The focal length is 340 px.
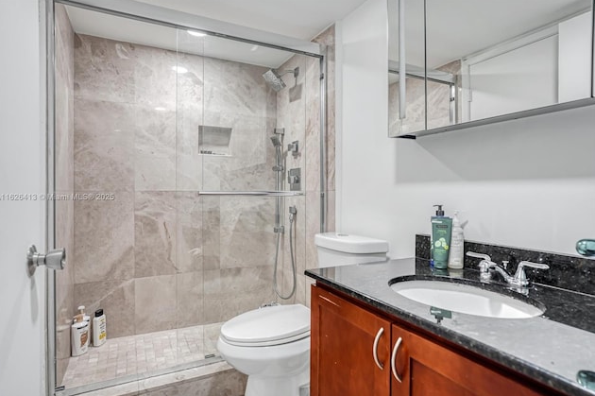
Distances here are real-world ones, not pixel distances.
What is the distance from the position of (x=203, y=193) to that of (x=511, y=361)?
1.73 metres

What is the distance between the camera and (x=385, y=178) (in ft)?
5.90

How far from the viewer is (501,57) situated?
3.82 feet

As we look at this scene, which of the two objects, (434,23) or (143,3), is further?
(143,3)

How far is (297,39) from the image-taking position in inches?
87.2

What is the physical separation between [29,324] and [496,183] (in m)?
1.49

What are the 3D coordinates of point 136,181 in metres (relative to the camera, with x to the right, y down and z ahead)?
(-1.17, -0.12, 2.45)

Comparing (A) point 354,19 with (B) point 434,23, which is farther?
(A) point 354,19

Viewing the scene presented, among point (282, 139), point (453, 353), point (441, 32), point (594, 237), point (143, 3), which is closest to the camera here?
point (453, 353)

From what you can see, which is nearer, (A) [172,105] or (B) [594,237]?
(B) [594,237]

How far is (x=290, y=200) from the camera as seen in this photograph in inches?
88.9

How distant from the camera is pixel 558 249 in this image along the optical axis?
1.07m

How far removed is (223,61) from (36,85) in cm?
122

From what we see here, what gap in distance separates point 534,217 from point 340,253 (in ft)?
2.78

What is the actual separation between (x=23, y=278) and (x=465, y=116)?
1.41 metres

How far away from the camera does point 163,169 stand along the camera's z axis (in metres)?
2.50

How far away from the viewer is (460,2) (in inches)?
50.3

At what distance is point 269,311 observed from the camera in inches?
75.4

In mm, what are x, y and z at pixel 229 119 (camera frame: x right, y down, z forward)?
(-411, -476, 2055)

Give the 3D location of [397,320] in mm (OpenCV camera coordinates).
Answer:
(264, 326, 902)

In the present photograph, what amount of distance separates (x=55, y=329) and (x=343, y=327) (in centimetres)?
154

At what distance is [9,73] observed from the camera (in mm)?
708

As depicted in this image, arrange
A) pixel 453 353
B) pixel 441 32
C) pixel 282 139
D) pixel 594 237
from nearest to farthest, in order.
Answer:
pixel 453 353 < pixel 594 237 < pixel 441 32 < pixel 282 139
